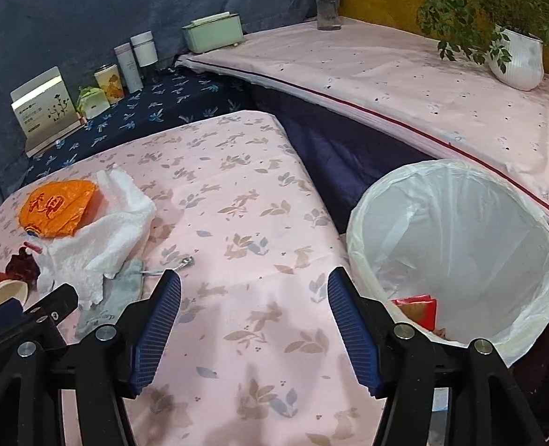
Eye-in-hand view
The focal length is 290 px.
(1) Distance of the spot at pixel (428, 253) from the lens? Use a full sentence.
Solution: Looking through the camera, the spot at pixel (428, 253) is about 16.0 inches away.
(2) Compute the depth of the spot at pixel (243, 178) in camera coordinates. Use a full sentence.
Solution: By my estimate, the spot at pixel (243, 178) is 14.7 inches from the camera.
(3) what depth is the spot at pixel (304, 320) at
Use a full sentence.
Solution: Relative to the camera, the spot at pixel (304, 320) sits at a depth of 9.1 inches.
(4) Judging from the image, how far is the spot at pixel (78, 92) from the spot at pixel (428, 253)? Use a full sentence.
Solution: The distance from the spot at pixel (78, 92) to the spot at pixel (428, 253) is 44.7 inches.
(5) Give the depth of the spot at pixel (240, 176) relative to the camera. Use a full sentence.
Solution: The distance between the lens and the spot at pixel (240, 176) is 14.9 inches.
(6) Work out how far the spot at pixel (127, 364) is from the camera's viewpoint. Use a full sentence.
Solution: The distance from the camera to the spot at pixel (127, 364) comes out to 2.5 inches.
(7) Range to the spot at pixel (448, 327)? Use a full sentence.
Solution: The camera sees the spot at pixel (448, 327) at a depth of 14.2 inches.
